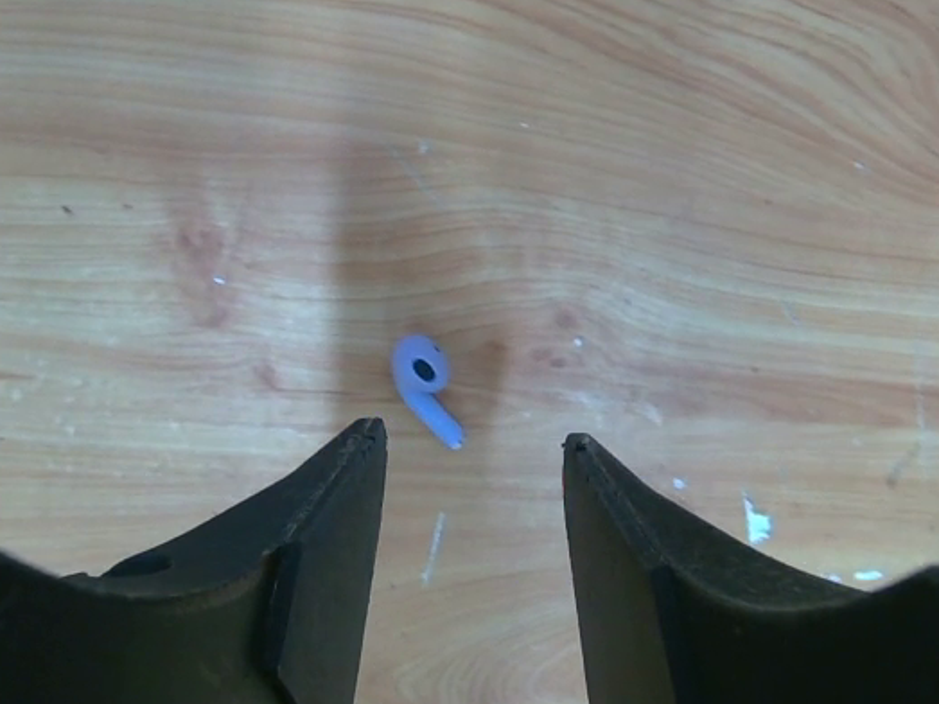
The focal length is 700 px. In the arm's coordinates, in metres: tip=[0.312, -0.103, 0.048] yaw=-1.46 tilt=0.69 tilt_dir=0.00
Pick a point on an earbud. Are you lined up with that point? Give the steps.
Earbud: at (419, 363)
Where the gripper would land, going straight down: (458, 400)
Error right in the image ≈ -0.011 m
Error up in the image ≈ 0.009 m
Image right, in the arm's axes = (cos(yaw), sin(yaw)) = (cos(-1.46), sin(-1.46)) = (0.111, -0.994)
Image up, in the arm's axes = (-sin(yaw), cos(yaw)) = (0.994, 0.111)
Move = error right × image right + error up × image up = -0.011 × (0.111, -0.994) + 0.009 × (0.994, 0.111) = (0.008, 0.012) m
Target = tip + move = (0.312, -0.103) + (0.008, 0.012) = (0.320, -0.091) m
Distance to move = √(0.008² + 0.012²) = 0.014 m
Lined up (within 0.02 m)? 0.014 < 0.02, so yes
